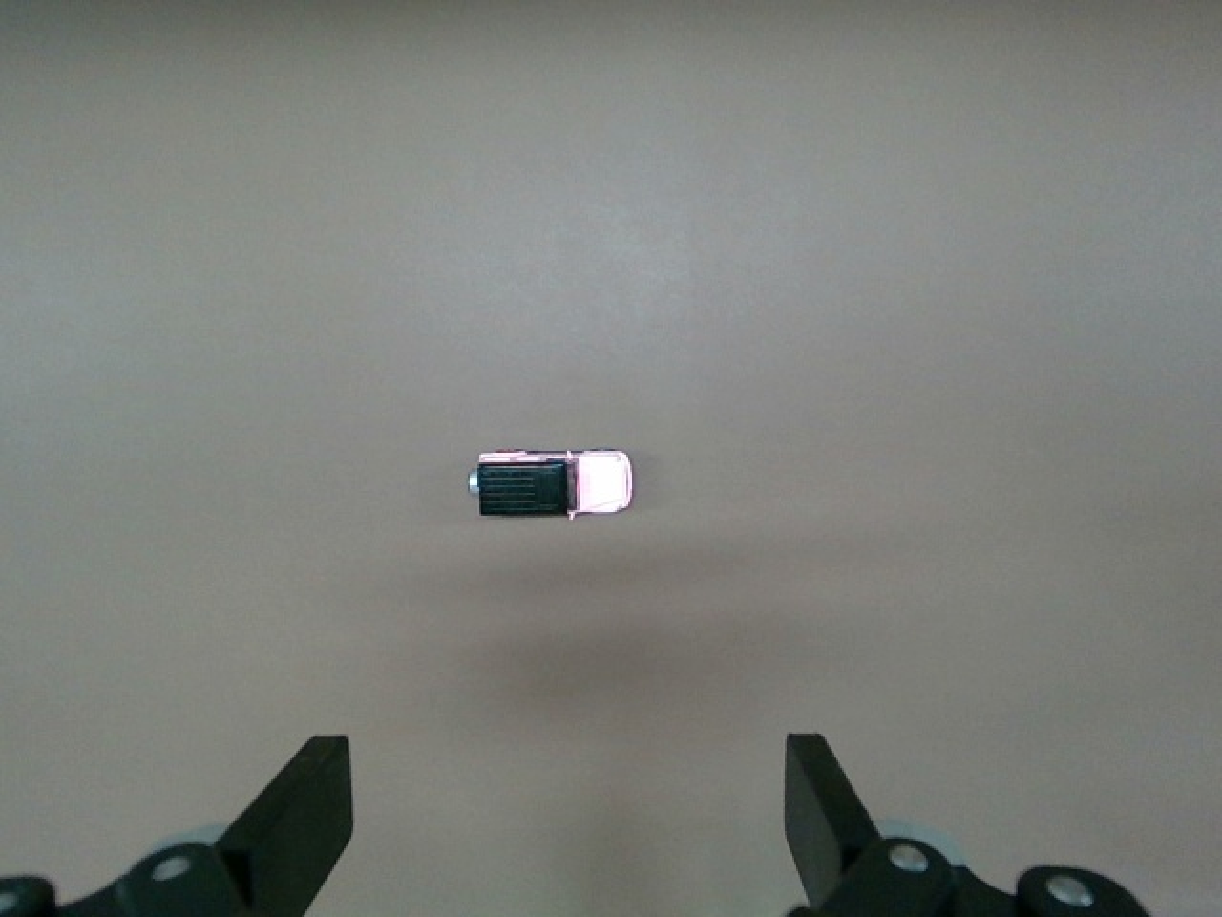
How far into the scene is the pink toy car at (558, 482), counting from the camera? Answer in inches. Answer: 23.2 inches
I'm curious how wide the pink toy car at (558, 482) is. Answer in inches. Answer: 2.0 inches
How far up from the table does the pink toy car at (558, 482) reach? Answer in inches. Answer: 1.7 inches
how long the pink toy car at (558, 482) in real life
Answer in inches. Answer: 5.2 inches
